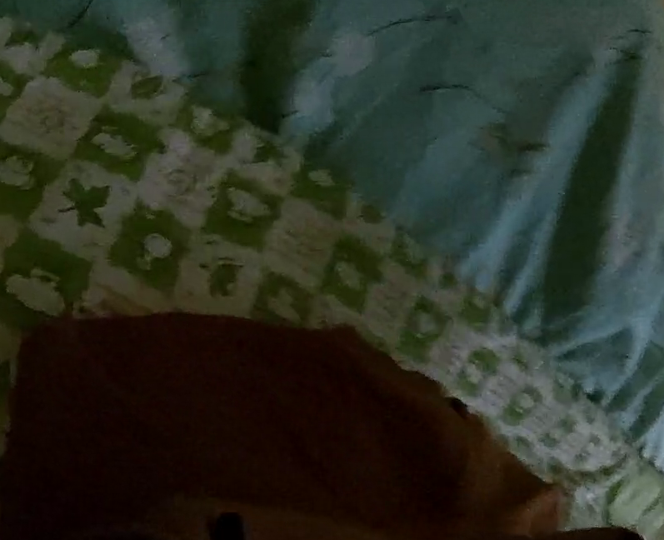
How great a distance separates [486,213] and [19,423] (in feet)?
1.15

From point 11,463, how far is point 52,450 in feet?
0.06

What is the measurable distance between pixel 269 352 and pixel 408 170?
0.597ft

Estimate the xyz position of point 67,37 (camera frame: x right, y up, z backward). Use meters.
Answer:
(-0.145, 0.151, -0.262)

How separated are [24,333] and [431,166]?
284 millimetres

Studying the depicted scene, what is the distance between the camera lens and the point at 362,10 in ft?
0.88

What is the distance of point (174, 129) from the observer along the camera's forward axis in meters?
0.28

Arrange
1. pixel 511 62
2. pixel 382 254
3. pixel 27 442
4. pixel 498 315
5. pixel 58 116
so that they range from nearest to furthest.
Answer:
1. pixel 27 442
2. pixel 58 116
3. pixel 511 62
4. pixel 382 254
5. pixel 498 315

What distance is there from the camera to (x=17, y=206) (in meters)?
0.20

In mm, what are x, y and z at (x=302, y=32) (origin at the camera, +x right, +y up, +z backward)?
(-9, 142, -285)

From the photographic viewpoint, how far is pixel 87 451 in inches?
6.33

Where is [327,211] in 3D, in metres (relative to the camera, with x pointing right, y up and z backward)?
(-0.002, 0.038, -0.332)

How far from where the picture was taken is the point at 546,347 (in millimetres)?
493

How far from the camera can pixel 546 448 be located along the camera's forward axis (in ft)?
1.66

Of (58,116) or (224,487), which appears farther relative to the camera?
(58,116)

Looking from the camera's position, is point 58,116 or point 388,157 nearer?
point 58,116

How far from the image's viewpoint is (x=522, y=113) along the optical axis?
32.9 centimetres

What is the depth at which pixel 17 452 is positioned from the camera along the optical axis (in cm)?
15.3

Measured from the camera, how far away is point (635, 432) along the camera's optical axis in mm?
638

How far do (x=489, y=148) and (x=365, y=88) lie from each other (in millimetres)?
98

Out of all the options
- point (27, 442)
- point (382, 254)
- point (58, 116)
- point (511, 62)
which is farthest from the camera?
point (382, 254)

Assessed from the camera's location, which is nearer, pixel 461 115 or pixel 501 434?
pixel 461 115

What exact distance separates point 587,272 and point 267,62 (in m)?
0.32
